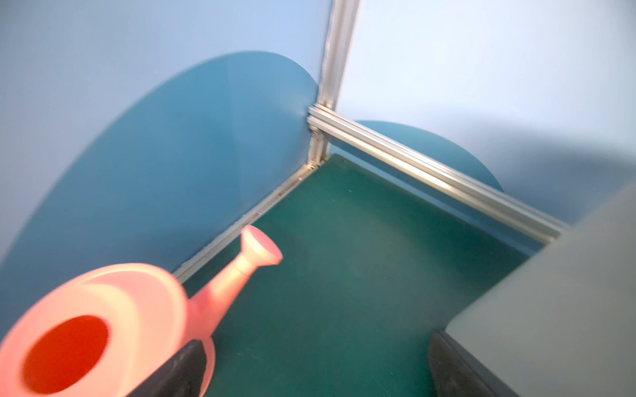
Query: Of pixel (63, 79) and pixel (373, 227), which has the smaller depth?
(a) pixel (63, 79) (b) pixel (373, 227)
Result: a
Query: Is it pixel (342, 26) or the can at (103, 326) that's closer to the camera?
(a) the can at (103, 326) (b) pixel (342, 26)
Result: a
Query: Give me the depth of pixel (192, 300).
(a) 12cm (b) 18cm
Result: b
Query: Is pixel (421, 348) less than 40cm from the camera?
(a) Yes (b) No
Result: a
